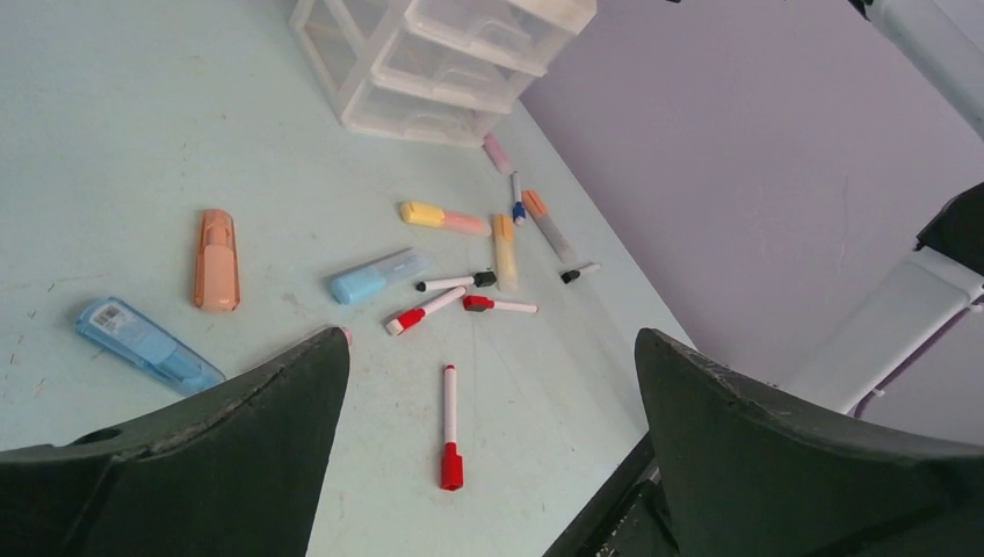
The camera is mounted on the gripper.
Question: To grab the orange highlighter seen at [216, 273], should the gripper head left or right in the camera's view?
Answer: Left.

Question: Does the left side of the frame lie nearer to the orange highlighter seen at [216, 273] than the right side does?
Answer: Yes.

Question: From the camera's view, which way should the gripper move to reach the blue highlighter seen at [114, 325]: left or right?
Answer: Left.

